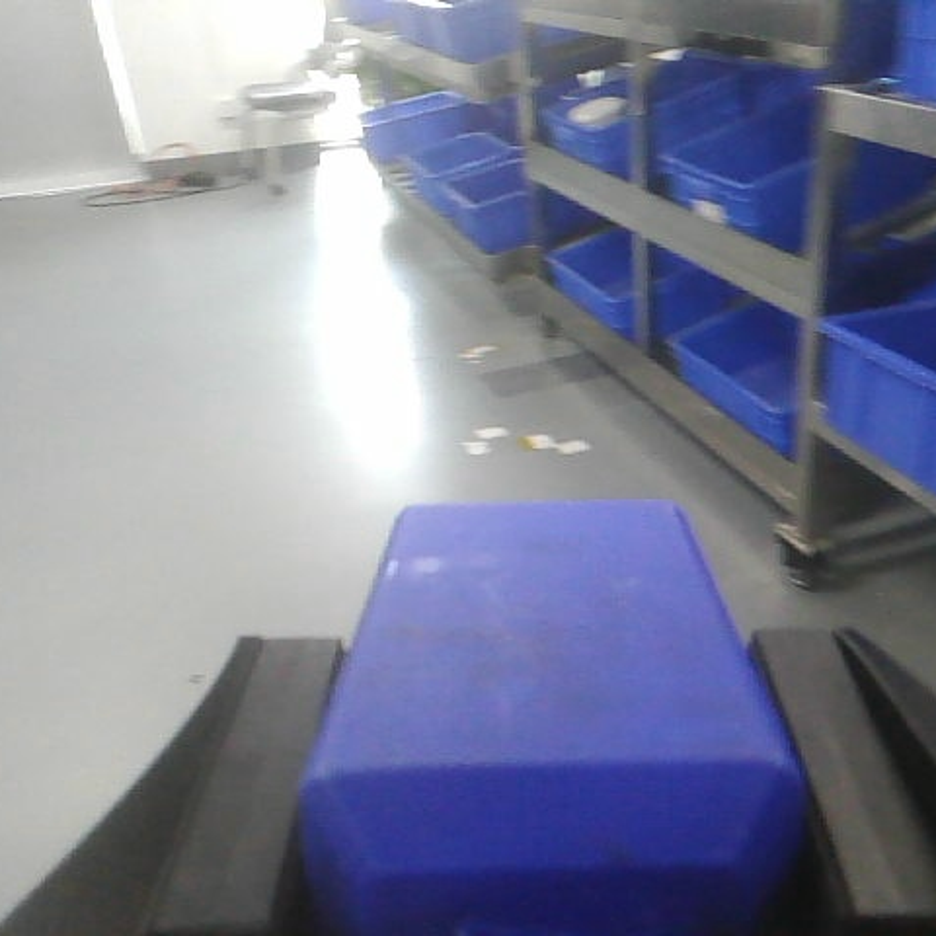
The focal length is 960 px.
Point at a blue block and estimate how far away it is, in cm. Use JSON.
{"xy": [554, 751], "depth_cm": 8.7}
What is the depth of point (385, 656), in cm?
10.1
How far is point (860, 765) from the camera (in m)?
0.092
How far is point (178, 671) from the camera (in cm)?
163.4
